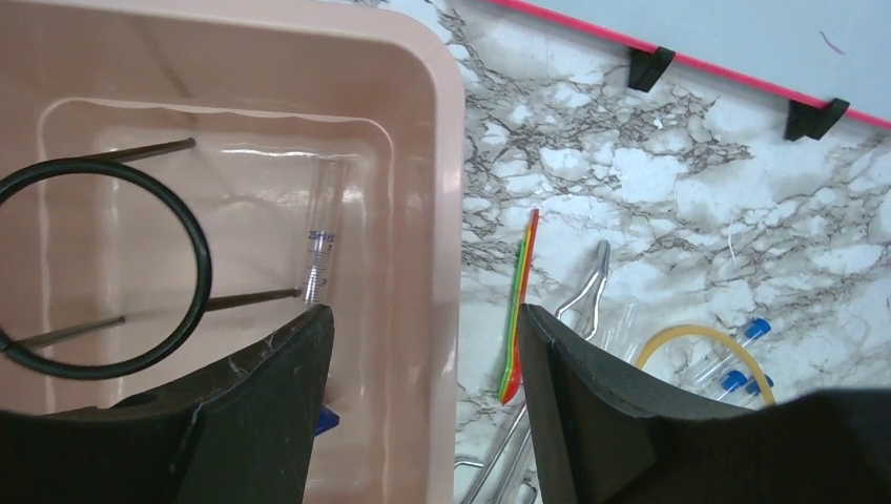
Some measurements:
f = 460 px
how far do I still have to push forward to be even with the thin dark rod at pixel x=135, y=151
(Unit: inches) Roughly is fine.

6 in.

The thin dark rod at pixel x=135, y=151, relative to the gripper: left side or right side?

Left.

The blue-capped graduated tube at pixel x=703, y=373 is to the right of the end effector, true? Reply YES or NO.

YES.

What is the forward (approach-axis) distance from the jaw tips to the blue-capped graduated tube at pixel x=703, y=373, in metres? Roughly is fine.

0.08 m.

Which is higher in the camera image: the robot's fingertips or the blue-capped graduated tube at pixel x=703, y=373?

The robot's fingertips.

